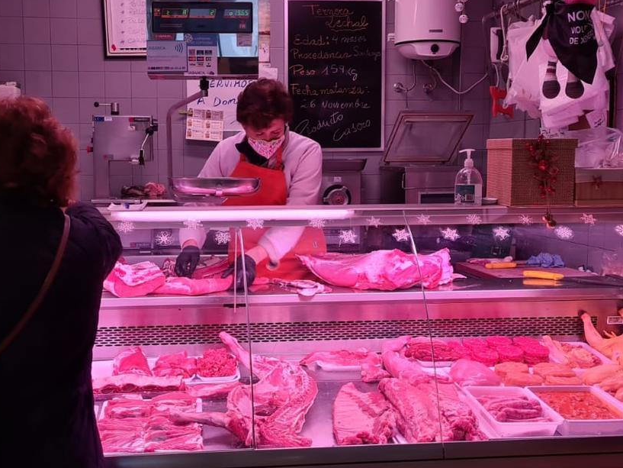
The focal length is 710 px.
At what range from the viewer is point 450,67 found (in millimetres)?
7425

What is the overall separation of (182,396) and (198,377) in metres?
0.17

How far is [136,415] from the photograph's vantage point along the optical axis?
2.57 meters

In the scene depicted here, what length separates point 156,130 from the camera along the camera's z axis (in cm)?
683

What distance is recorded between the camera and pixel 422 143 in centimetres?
640

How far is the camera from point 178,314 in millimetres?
2964

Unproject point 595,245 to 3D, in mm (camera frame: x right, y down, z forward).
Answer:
(1348, 55, 3453)

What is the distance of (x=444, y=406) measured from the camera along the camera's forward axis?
2.63m

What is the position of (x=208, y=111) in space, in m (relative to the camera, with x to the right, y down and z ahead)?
(-1.02, -1.22, 7.01)

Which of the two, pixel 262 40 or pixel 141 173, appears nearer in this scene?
pixel 262 40

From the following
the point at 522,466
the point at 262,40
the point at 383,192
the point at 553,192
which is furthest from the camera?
the point at 383,192

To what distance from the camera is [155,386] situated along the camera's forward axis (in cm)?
272

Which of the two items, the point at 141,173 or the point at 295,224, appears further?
the point at 141,173

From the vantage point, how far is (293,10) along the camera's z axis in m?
7.10

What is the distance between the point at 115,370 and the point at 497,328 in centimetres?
167

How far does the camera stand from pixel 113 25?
6.84 m

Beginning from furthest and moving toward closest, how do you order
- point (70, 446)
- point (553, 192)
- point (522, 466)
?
point (553, 192), point (522, 466), point (70, 446)

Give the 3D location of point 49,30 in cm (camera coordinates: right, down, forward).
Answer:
(-254, -198, 678)

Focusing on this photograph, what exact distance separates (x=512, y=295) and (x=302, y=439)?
4.06ft

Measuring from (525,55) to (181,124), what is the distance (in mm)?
3525

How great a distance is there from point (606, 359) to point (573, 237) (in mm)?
540

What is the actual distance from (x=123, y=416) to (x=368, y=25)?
18.2 feet

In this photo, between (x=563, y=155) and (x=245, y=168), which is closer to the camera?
(x=563, y=155)
